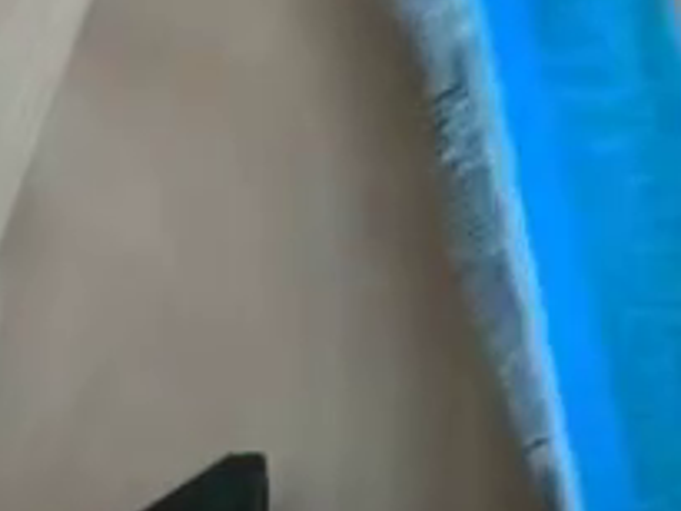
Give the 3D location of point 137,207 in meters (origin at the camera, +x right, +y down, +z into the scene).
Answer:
(-0.019, -0.004, 0.104)

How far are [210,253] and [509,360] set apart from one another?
0.030 m

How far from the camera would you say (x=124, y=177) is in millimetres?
105

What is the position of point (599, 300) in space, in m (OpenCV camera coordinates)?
(0.022, 0.004, 0.091)

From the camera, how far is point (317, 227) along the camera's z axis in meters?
0.106

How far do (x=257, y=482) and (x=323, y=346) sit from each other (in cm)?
1.4

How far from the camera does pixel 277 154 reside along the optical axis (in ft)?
0.353

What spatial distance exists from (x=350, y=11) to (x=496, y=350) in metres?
0.039

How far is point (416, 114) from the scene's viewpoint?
0.111 meters

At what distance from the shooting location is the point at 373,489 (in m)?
0.098

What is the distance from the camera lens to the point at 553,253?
9.1 cm

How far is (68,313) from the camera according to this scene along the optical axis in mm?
100

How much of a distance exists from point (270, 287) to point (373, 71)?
26 millimetres

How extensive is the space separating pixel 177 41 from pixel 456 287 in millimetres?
37

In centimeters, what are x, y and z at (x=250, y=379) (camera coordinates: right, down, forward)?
(-0.8, 1.2, 10.0)

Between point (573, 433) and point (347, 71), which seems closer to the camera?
point (573, 433)

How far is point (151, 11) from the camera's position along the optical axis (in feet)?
0.364

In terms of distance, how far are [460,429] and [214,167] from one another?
0.035 meters

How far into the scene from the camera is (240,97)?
0.109 meters
